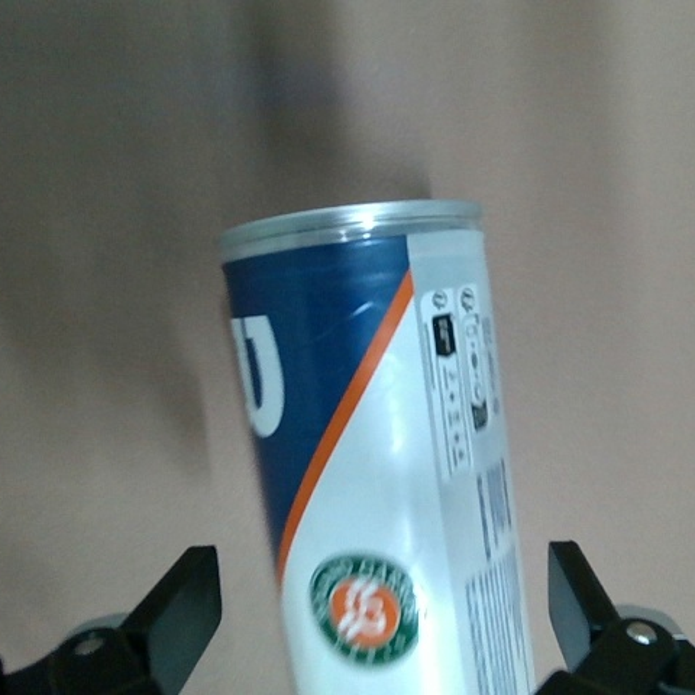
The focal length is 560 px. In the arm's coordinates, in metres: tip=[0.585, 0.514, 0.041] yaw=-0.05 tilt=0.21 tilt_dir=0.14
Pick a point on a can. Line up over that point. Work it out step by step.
Can: pixel (377, 478)
Where the gripper would land: (385, 553)
Gap right in the picture ~ -0.006 m
Gap up in the picture ~ 0.032 m
Picture right, in the arm's axes = (cos(yaw), sin(yaw)) = (cos(-0.05), sin(-0.05)) = (0.999, -0.050)
Picture up, in the arm's axes = (-sin(yaw), cos(yaw)) = (0.050, 0.999)
Move = gap right * picture right + gap up * picture up = -0.006 * (0.999, -0.050) + 0.032 * (0.050, 0.999) = (-0.004, 0.032) m
Target = tip + move = (0.585, 0.514) + (-0.004, 0.032) = (0.581, 0.546) m
Length of the move = sqrt((-0.004)**2 + 0.032**2) = 0.032 m
Lined up before the move (within 0.02 m)? 0.032 >= 0.02, so no
